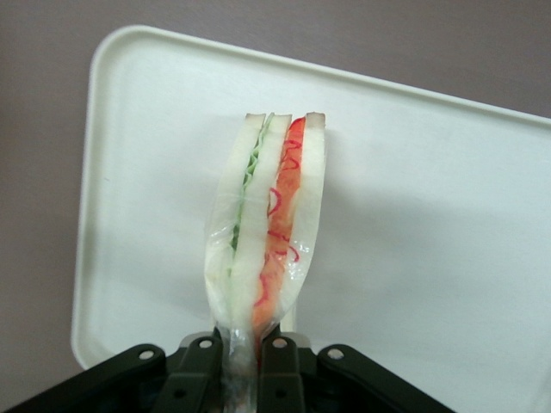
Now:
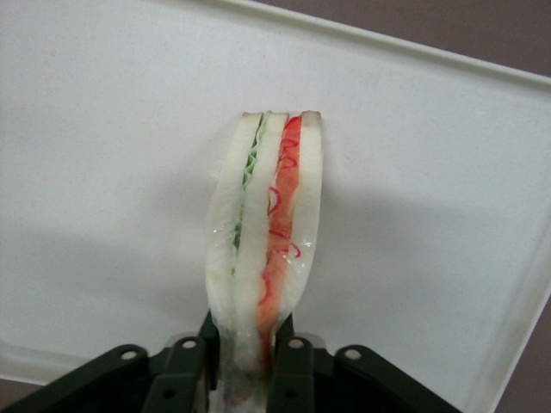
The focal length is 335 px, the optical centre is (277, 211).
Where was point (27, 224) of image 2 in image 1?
[135, 252]
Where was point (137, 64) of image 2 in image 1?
[238, 119]
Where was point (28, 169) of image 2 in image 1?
[140, 206]
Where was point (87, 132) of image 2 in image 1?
[191, 176]
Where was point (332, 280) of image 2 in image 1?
[399, 307]
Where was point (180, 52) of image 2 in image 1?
[275, 110]
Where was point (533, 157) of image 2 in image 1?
out of view
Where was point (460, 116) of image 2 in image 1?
[524, 164]
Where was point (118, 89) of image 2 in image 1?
[220, 140]
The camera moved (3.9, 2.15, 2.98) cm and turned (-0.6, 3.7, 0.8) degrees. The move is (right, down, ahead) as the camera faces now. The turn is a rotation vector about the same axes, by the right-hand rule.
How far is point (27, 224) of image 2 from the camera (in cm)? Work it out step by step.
In image 1: (135, 252)
Lens distortion: small
With the camera's turn undone = (135, 252) rotated by (0.6, -3.7, -0.8) degrees = (110, 252)
Parallax in x = 110 − 27 = 83 px
Pixels from centre = 110 − 277 = -167 px
Depth = (focal length × move right − pixels from centre × move ahead) ÷ parallax = (335 × 3.9 − (-167) × 2.98) ÷ 83 = (1306.5 − (-497.66)) ÷ 83 = 1804.16 ÷ 83 = 21.7 cm
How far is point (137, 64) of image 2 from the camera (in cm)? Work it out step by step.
In image 1: (238, 119)
Lens distortion: small
With the camera's turn undone = (238, 119) rotated by (0.6, -3.7, -0.8) degrees = (214, 115)
Parallax in x = 214 − 137 = 77 px
Pixels from centre = 214 − 277 = -63 px
Depth = (focal length × move right − pixels from centre × move ahead) ÷ parallax = (335 × 3.9 − (-63) × 2.98) ÷ 77 = (1306.5 − (-187.74)) ÷ 77 = 1494.24 ÷ 77 = 19.4 cm
